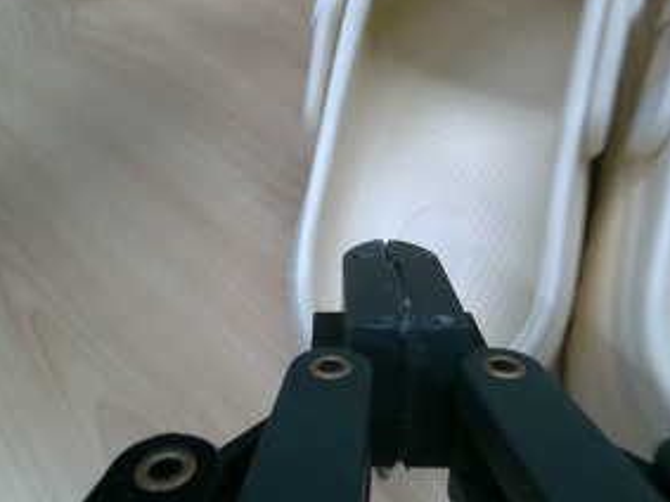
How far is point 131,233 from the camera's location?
0.774ft

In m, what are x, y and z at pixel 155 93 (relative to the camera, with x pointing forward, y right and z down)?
(0.282, -0.098, -0.086)

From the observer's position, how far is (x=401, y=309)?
0.083 m

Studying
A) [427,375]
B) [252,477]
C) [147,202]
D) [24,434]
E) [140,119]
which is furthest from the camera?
[140,119]

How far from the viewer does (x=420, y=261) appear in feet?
0.328

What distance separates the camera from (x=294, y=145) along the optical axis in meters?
0.243

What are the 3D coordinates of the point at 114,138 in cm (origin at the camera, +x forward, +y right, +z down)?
(27.0, -11.4, -5.9)

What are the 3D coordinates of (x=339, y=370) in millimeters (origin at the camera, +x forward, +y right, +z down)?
(73, 1, 17)

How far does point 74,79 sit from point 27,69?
0.041 metres

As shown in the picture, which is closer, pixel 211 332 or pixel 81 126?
pixel 211 332

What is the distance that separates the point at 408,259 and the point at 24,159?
0.255m

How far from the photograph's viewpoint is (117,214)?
0.244 metres

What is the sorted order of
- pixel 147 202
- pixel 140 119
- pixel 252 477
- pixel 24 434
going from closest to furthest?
pixel 252 477
pixel 24 434
pixel 147 202
pixel 140 119

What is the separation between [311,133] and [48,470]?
0.172m

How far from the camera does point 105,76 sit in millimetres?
298

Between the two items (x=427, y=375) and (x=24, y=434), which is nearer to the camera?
(x=427, y=375)

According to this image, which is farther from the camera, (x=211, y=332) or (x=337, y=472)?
(x=211, y=332)

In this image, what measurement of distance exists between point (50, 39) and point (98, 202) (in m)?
0.152

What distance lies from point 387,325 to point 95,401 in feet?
0.532

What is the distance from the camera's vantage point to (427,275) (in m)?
0.093

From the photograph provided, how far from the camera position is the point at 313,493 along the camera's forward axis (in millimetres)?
50

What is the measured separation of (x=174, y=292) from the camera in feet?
0.706

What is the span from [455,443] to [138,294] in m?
0.174
